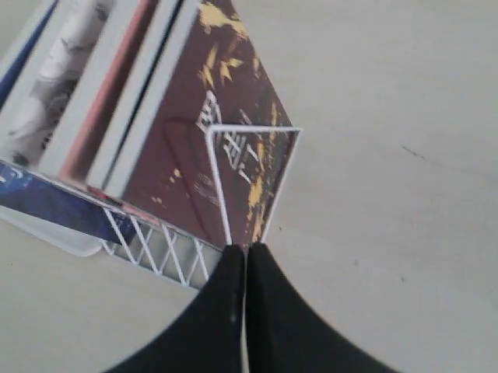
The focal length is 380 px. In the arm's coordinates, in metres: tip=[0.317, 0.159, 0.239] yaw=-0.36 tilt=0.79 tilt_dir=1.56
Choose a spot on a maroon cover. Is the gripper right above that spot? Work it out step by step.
Maroon cover: at (210, 101)
Where the gripper would land: (331, 304)
Error right in the picture ≈ -0.050 m
Error up in the picture ≈ 0.116 m
Picture right, in the arm's axes = (cos(yaw), sin(yaw)) = (cos(-0.36), sin(-0.36)) = (0.936, -0.352)
Picture up, in the arm's axes = (-sin(yaw), cos(yaw)) = (0.352, 0.936)
Move = error right * picture right + error up * picture up = -0.050 * (0.936, -0.352) + 0.116 * (0.352, 0.936) = (-0.006, 0.126) m
New position = tip + move = (0.317, 0.159) + (-0.006, 0.126) = (0.311, 0.285) m
Distance to move = sqrt((-0.006)^2 + 0.126^2) = 0.126 m
Lined up (within 0.02 m)? 0.126 >= 0.02, so no
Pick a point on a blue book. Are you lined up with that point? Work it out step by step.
Blue book: at (46, 200)
Where the gripper would land: (331, 304)
Error right in the picture ≈ -0.181 m
Error up in the picture ≈ 0.064 m
Picture right, in the arm's axes = (cos(yaw), sin(yaw)) = (cos(-0.36), sin(-0.36)) = (0.936, -0.352)
Picture up, in the arm's axes = (-sin(yaw), cos(yaw)) = (0.352, 0.936)
Move = error right * picture right + error up * picture up = -0.181 * (0.936, -0.352) + 0.064 * (0.352, 0.936) = (-0.147, 0.124) m
New position = tip + move = (0.317, 0.159) + (-0.147, 0.124) = (0.170, 0.283) m
Distance to move = sqrt((-0.147)^2 + 0.124^2) = 0.192 m
Lined up (within 0.02 m)? 0.192 >= 0.02, so no
